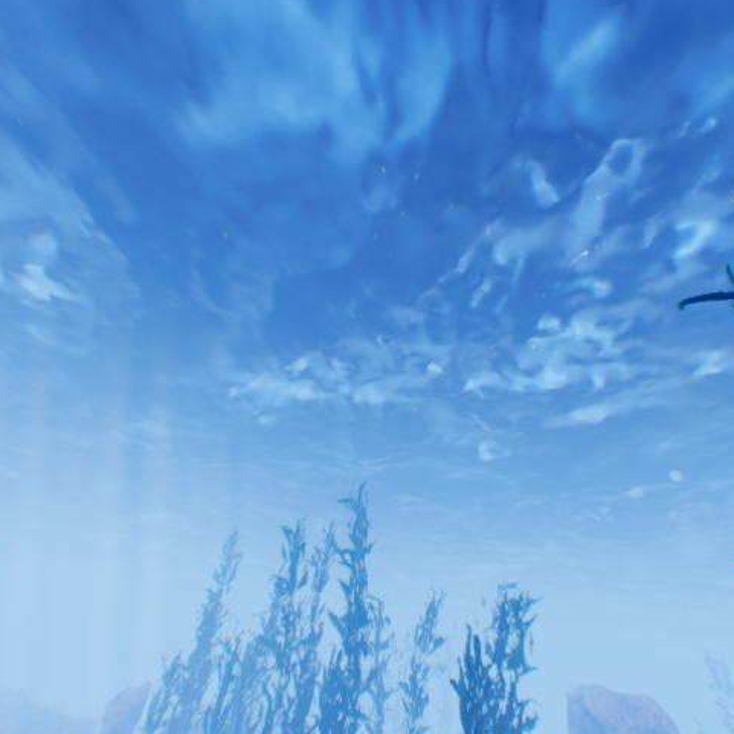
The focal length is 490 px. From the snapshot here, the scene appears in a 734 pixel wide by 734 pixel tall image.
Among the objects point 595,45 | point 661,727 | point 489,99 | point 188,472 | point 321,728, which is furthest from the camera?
point 188,472

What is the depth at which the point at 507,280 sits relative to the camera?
12514mm

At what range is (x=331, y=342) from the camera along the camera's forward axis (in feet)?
52.9

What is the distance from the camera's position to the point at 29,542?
5449 centimetres

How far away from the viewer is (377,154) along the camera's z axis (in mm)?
10188

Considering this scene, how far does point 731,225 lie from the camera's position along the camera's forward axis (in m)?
10.0

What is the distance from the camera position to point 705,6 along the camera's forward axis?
277 inches

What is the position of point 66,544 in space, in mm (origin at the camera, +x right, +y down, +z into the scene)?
(-30022, 17865, 52672)

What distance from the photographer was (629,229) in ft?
34.7

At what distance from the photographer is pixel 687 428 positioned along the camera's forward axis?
56.3ft

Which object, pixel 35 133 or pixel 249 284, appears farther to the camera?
pixel 249 284

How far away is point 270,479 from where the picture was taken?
28176 millimetres

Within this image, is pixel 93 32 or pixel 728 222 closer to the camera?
pixel 93 32

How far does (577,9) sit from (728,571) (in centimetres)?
3761

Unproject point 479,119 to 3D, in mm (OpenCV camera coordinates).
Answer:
(2204, -4763, 9169)

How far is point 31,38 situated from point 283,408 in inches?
542

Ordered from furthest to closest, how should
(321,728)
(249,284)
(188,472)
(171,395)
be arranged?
1. (188,472)
2. (171,395)
3. (249,284)
4. (321,728)

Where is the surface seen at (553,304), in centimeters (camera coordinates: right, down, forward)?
(515, -172, 1298)

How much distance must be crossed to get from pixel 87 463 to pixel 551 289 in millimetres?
28279

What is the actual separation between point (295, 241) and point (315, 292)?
188 cm

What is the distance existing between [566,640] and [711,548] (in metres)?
51.4

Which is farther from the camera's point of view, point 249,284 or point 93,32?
point 249,284

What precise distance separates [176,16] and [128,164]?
3.81 metres
